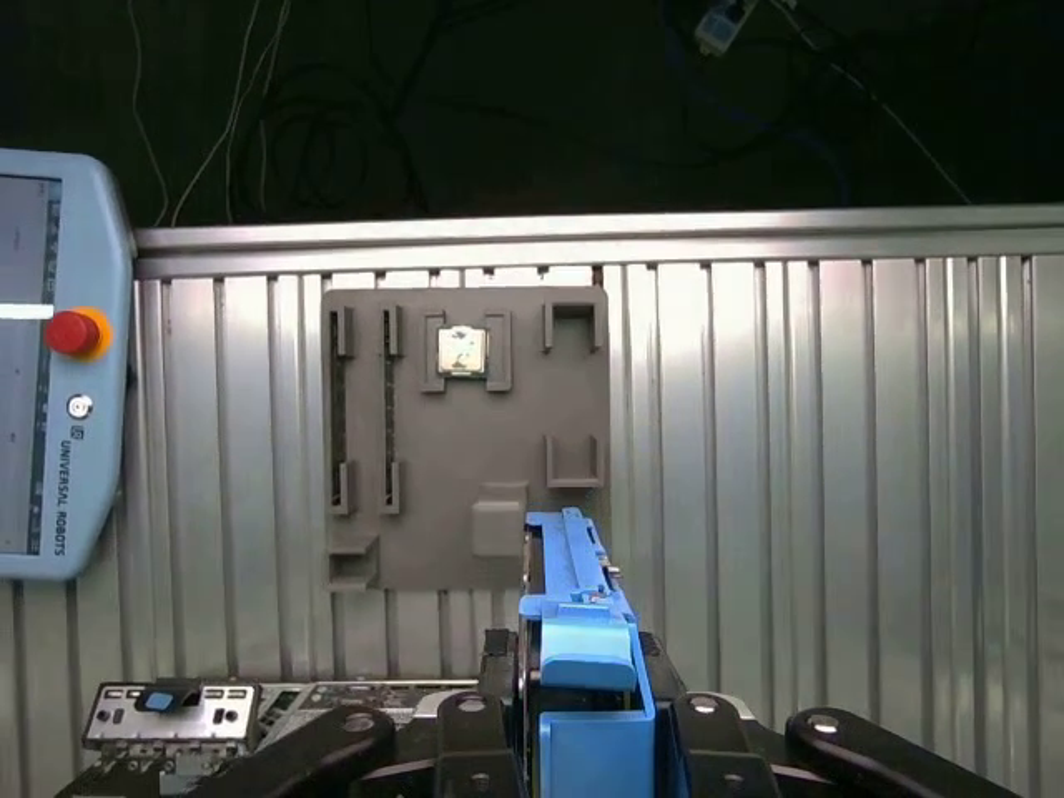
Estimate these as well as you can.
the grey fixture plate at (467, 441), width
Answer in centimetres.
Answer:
Looks like 20.0 cm.
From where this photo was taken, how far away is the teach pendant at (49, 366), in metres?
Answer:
The camera is 0.448 m from the teach pendant at (49, 366).
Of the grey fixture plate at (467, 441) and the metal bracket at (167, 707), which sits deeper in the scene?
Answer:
Probably the grey fixture plate.
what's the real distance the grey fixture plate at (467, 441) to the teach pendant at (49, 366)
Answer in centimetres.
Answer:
roughly 29.3 cm
